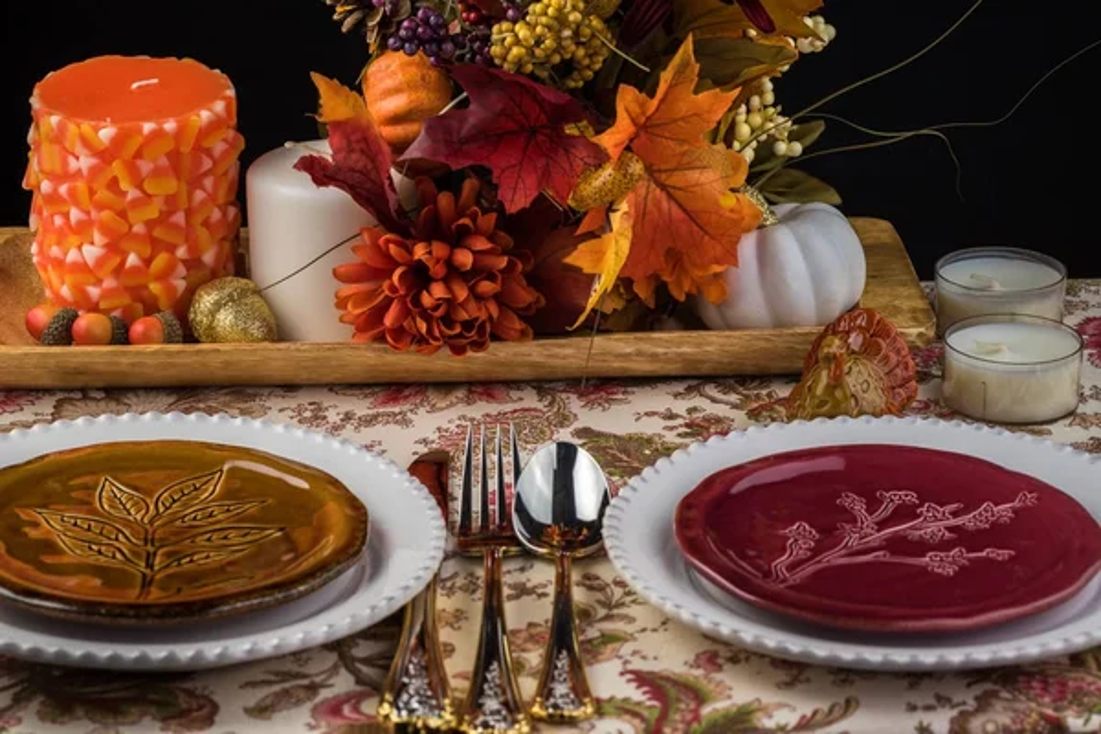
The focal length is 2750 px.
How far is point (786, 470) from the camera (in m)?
1.25
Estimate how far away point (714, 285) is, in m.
1.42
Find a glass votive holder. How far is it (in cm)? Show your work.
Position in the image: (1012, 367)
Opposite edges: (944, 366), (1079, 371)
Apparent span = sqrt((1079 - 944)**2 + (371 - 366)**2) = 135 px
True span ~ 6.8 cm
Depth = focal length * true span / apparent span = 2750 * 6.8 / 135 = 138.5 cm
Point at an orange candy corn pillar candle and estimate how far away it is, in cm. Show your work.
Position in the image: (133, 184)
Opposite edges: (122, 316), (144, 57)
Apparent span = sqrt((144 - 122)**2 + (316 - 57)**2) = 260 px
True span ~ 13.7 cm
Depth = focal length * true span / apparent span = 2750 * 13.7 / 260 = 144.9 cm
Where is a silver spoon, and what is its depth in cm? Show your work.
Position in the image: (560, 536)
Opposite edges: (560, 441), (564, 720)
Apparent span = sqrt((564 - 560)**2 + (720 - 441)**2) = 279 px
True span ~ 12.6 cm
Depth = focal length * true span / apparent span = 2750 * 12.6 / 279 = 124.2 cm
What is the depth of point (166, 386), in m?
1.44
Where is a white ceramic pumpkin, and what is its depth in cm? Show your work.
Position in the image: (791, 272)
Opposite edges: (703, 322), (856, 235)
Apparent span = sqrt((856 - 703)**2 + (322 - 235)**2) = 176 px
True span ~ 9.1 cm
Depth = focal length * true span / apparent span = 2750 * 9.1 / 176 = 142.2 cm
